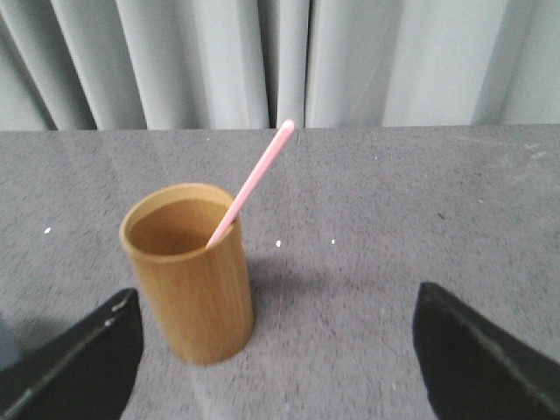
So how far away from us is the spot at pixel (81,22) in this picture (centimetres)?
about 58 cm
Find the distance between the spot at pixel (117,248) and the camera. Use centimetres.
about 47 cm
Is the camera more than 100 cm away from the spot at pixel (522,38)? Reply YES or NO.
NO
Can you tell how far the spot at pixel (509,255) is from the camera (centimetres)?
about 43 cm
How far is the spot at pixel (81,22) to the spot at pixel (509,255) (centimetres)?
about 59 cm
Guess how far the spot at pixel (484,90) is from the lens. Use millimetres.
about 587 mm
